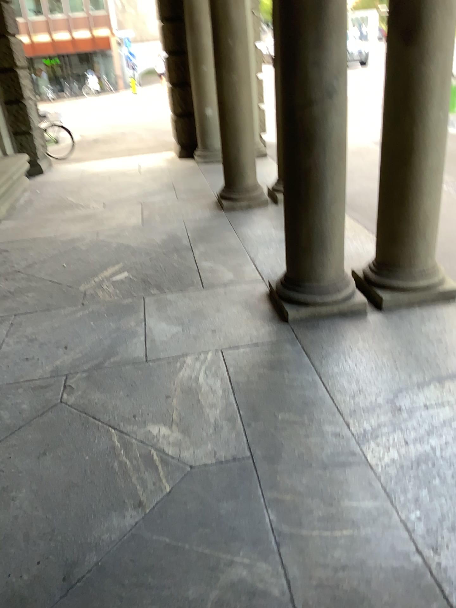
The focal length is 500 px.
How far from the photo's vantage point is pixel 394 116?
319 cm

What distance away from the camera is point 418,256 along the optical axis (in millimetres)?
3498

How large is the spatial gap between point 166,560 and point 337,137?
2.57m

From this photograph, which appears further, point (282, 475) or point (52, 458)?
point (52, 458)

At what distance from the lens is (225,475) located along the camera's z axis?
7.38 ft

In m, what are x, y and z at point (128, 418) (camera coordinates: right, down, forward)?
(-0.52, 0.64, 2.65)

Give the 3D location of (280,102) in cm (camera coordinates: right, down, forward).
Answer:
(33, -119, 307)

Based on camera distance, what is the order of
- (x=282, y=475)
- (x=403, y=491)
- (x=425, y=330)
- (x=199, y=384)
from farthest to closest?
(x=425, y=330), (x=199, y=384), (x=282, y=475), (x=403, y=491)

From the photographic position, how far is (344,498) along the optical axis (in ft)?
6.82

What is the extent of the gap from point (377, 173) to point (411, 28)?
2.87 feet

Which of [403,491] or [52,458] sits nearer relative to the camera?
[403,491]

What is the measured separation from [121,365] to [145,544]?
1.30 meters

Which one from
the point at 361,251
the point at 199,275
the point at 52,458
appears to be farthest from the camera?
the point at 199,275

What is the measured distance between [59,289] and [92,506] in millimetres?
2366

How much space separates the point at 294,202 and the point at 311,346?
0.95m

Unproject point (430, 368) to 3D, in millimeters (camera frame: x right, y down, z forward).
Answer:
(1128, 393, 2799)

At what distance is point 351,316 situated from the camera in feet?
11.1

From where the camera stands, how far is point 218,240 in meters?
4.85

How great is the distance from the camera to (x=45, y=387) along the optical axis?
2965 millimetres

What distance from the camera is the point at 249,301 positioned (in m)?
3.69

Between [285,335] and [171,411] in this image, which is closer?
[171,411]

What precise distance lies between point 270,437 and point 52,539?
1045mm

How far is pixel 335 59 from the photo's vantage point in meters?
3.00
